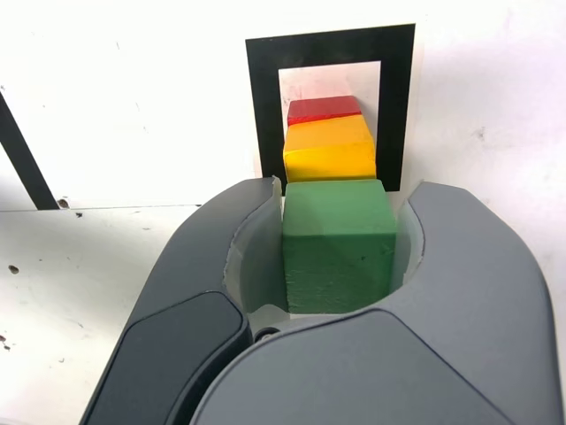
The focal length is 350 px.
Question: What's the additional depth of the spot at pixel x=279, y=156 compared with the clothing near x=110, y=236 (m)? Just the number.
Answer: No clothing in view.

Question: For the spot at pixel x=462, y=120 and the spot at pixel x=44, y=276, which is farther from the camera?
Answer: spot at pixel x=44, y=276

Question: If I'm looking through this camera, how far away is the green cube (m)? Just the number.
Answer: 0.117

